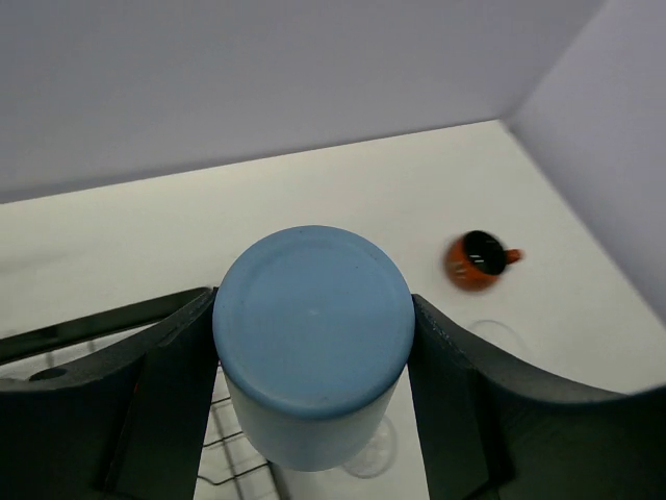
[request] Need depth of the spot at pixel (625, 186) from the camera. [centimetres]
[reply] It's 69 centimetres away.
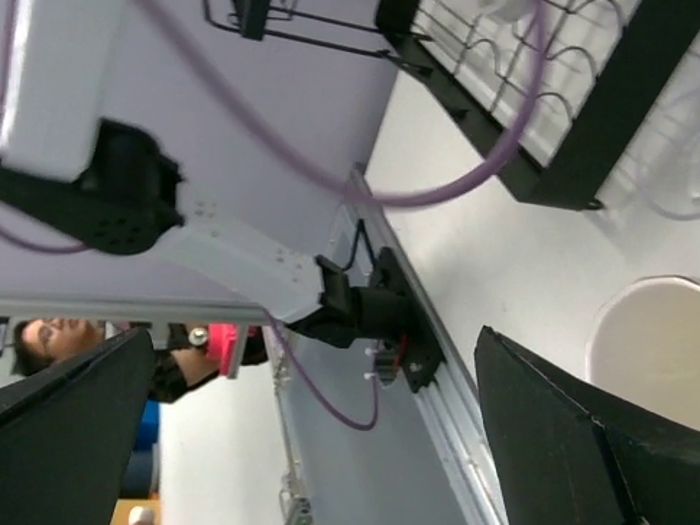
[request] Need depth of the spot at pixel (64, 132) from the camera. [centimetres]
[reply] It's 37 centimetres away.
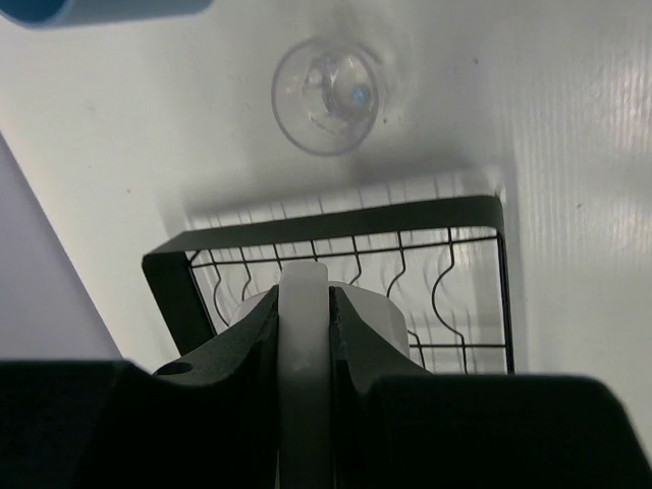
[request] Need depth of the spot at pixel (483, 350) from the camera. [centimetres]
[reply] It's 34 centimetres away.
